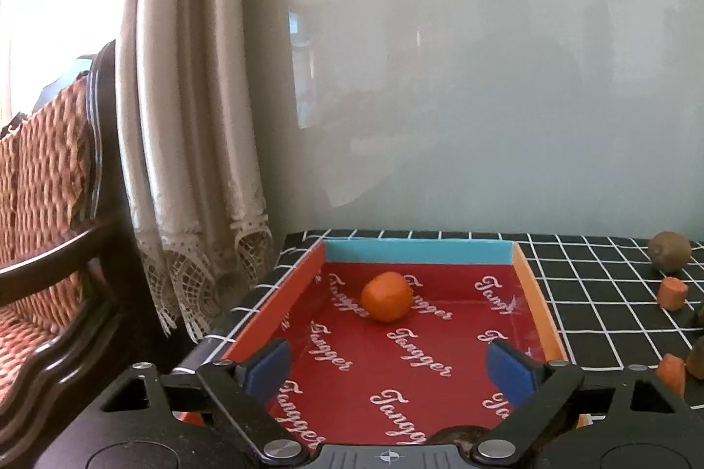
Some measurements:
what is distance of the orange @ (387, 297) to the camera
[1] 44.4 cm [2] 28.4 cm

2

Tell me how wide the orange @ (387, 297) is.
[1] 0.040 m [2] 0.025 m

1

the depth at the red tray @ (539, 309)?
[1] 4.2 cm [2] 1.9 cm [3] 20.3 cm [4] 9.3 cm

3

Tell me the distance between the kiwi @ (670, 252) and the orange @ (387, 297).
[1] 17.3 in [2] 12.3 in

2

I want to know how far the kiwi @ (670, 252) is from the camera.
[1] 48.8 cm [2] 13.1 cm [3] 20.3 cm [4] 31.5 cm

4

